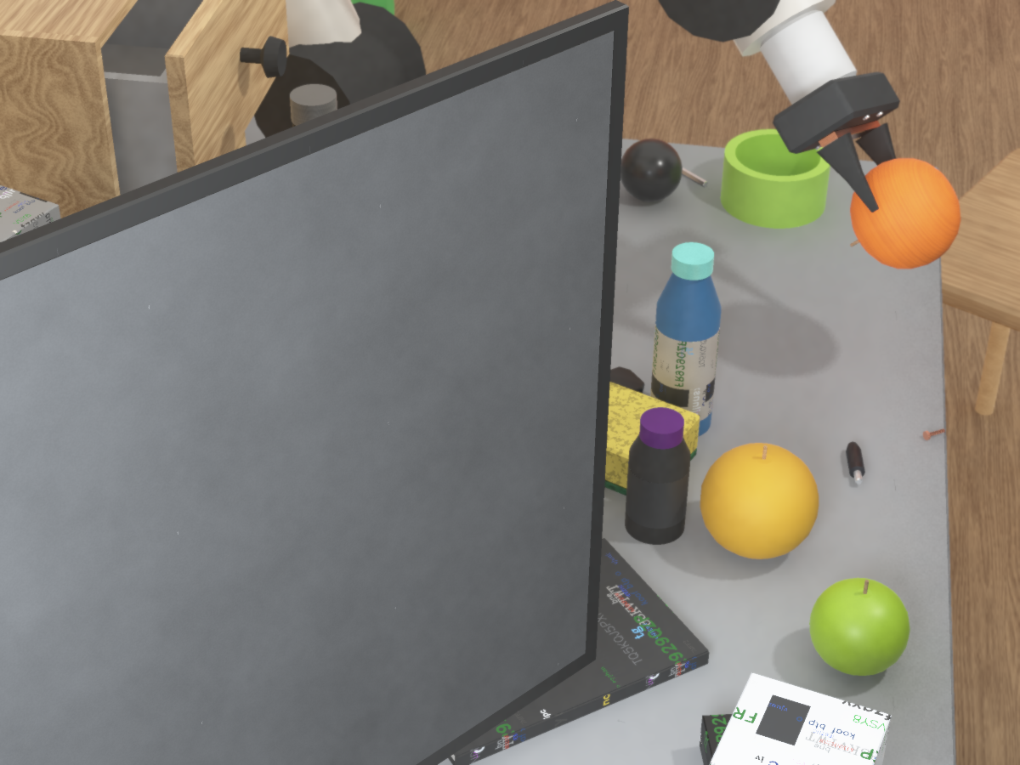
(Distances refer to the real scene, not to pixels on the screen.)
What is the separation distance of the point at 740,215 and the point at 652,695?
59.5 cm

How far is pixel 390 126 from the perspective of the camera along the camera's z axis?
0.708 m

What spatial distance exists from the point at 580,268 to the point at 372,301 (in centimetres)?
12.3

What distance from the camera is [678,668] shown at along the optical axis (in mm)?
1189

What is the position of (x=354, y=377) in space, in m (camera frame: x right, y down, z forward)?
(-0.064, -0.002, 0.759)

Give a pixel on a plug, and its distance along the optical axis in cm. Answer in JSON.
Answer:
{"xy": [855, 461], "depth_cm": 135.5}

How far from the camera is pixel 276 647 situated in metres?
0.803

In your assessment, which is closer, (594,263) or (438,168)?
(438,168)

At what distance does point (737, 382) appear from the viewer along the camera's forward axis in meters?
1.453

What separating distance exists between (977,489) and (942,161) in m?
0.990

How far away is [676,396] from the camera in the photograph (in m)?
1.371

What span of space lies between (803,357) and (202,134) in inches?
21.57

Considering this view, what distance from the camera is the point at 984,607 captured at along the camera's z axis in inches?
99.33

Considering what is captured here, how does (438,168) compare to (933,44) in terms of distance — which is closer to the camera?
(438,168)

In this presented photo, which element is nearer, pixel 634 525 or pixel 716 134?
pixel 634 525

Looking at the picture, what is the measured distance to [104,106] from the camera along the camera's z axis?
3.717 feet

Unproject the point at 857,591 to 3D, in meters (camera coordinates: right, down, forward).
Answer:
(0.220, 0.132, 1.174)

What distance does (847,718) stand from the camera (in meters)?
0.907
